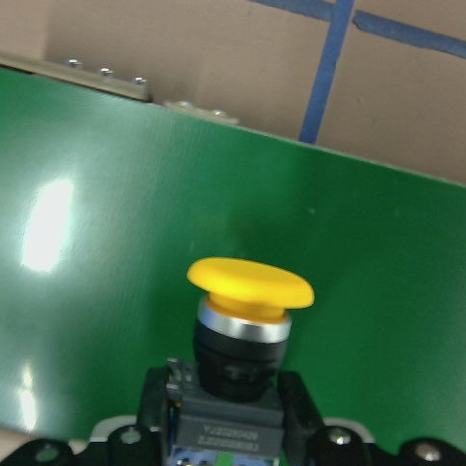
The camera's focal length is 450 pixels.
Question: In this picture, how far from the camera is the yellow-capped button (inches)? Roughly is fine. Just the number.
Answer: 5

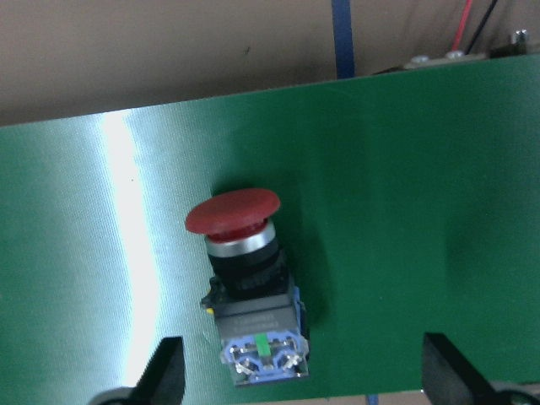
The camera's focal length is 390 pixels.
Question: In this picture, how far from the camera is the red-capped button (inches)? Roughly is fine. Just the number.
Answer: 6

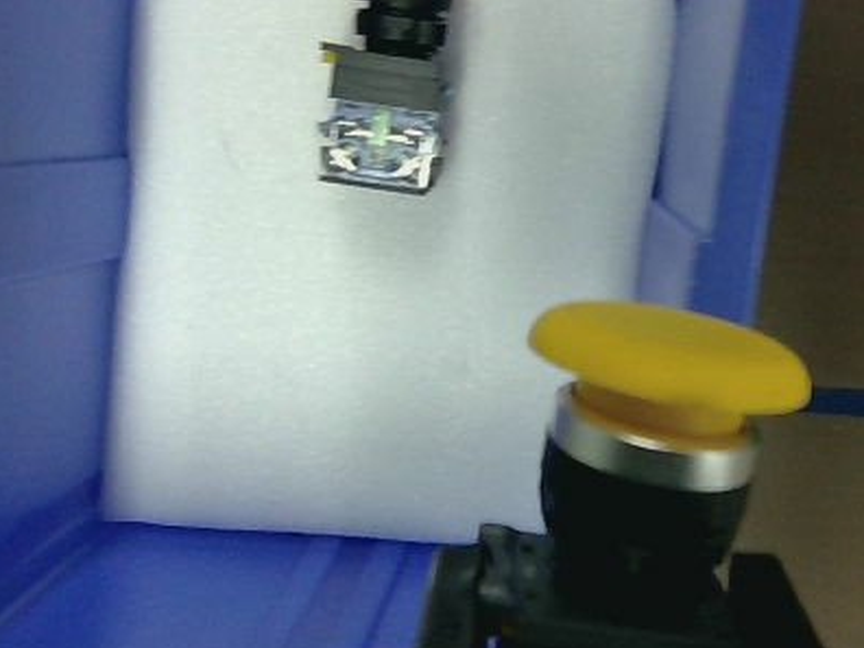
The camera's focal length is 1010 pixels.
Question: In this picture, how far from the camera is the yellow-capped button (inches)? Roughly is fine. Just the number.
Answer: 5

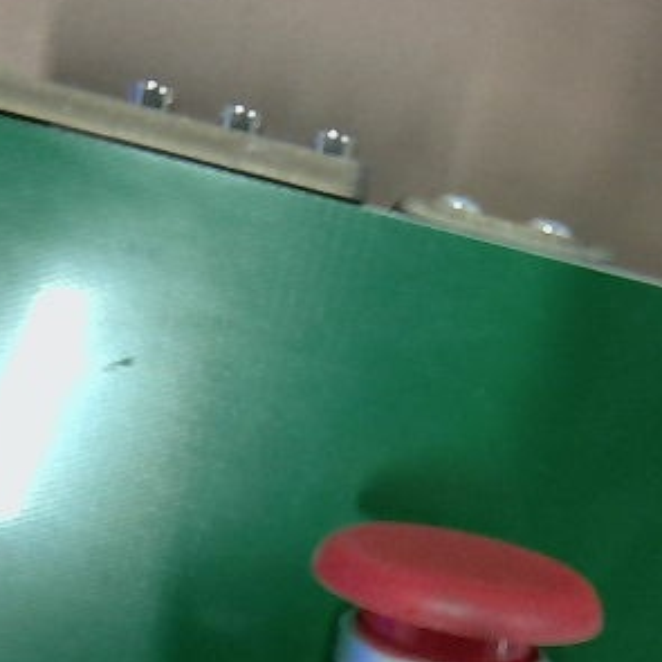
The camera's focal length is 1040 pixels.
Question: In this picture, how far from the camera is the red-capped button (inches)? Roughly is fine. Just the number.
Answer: 5

